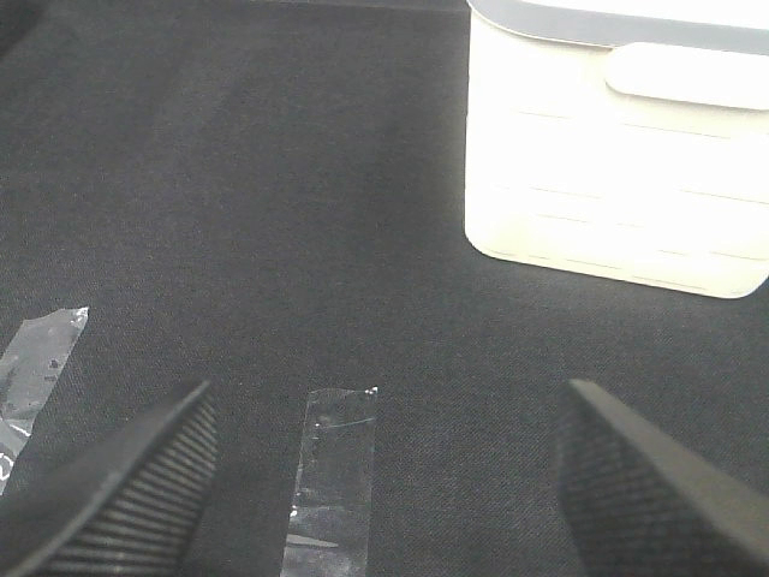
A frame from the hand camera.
How much reach is still needed along the approach axis to get level with the white bin at (619, 158)?

23.7 centimeters

What translation, sideways and vertical only, points the jaws at the white bin at (619, 158)?

right: 13.7 centimeters; up: 0.8 centimeters

